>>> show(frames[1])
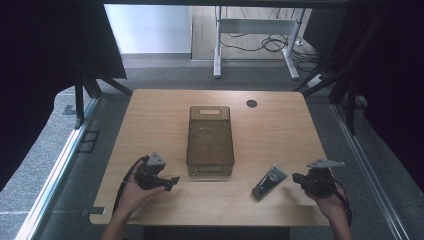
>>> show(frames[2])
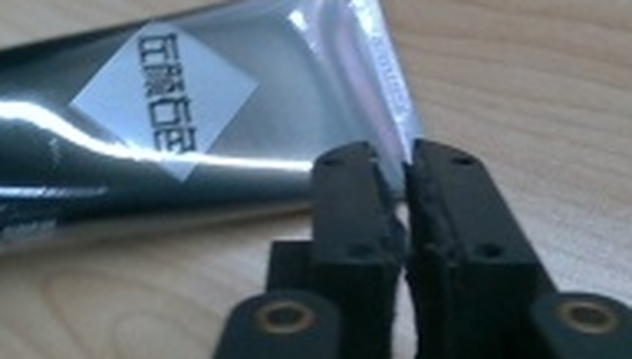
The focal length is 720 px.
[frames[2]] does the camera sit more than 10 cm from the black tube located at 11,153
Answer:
yes
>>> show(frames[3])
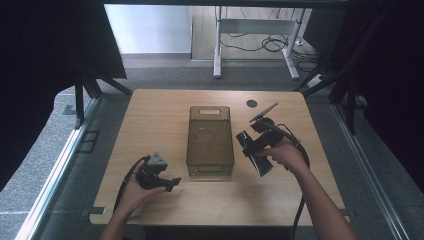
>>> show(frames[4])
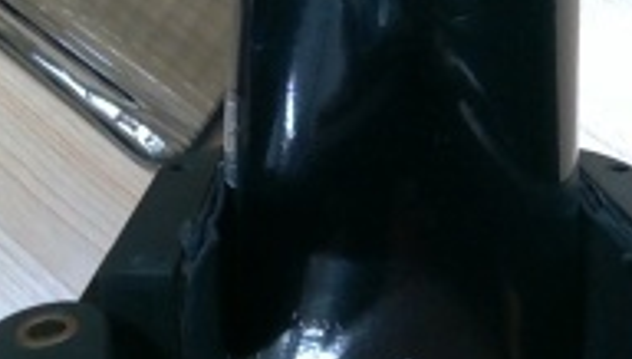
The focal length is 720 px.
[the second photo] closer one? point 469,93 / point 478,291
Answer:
point 478,291
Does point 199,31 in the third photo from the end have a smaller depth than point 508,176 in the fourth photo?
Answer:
no
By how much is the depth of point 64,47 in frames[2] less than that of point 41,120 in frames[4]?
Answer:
9.5 cm
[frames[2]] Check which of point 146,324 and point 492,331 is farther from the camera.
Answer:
point 146,324
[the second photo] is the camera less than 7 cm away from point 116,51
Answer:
no
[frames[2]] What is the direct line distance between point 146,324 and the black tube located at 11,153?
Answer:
4.6 cm
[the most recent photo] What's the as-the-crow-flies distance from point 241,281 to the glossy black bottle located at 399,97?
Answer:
2.9 cm
